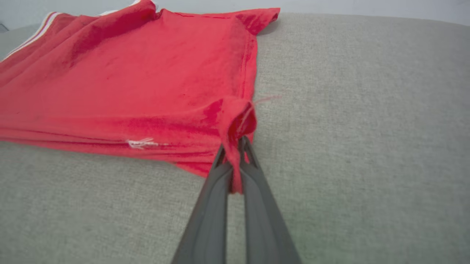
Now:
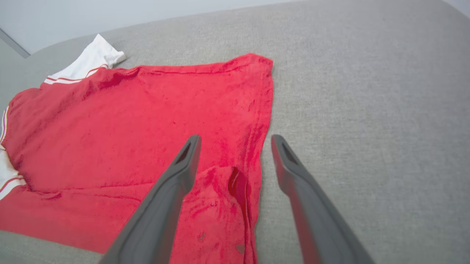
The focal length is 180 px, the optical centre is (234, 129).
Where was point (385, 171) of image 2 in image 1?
out of view
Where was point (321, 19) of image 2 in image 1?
[349, 53]
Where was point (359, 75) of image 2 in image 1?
[402, 175]
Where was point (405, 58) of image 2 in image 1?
out of view
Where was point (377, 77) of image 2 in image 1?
[429, 183]
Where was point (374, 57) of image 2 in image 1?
[426, 140]
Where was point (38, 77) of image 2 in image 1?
out of view
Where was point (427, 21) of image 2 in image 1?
out of view
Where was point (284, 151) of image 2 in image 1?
on the gripper
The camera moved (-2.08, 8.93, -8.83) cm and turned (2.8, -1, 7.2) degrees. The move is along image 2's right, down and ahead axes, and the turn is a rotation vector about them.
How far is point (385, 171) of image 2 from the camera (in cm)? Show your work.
Match in image 1: out of view, so can't triangulate
Depth ≈ 15.5 cm
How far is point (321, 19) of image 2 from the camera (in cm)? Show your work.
Match in image 1: (349, 53)
Lens distortion: small
With the camera's turn undone = (349, 53) rotated by (-2.8, 1, -7.2) degrees = (341, 49)
Parallax in y = 49 - 19 = 30 px
Pixels from centre = 49 - 129 = -80 px
Depth = (focal length · move down - pixels from centre · move ahead) / parallax = (180 · 8.93 - (-80) · (-8.83)) / 30 = (1607.4 - 706.4) / 30 = 901 / 30 = 30.0 cm
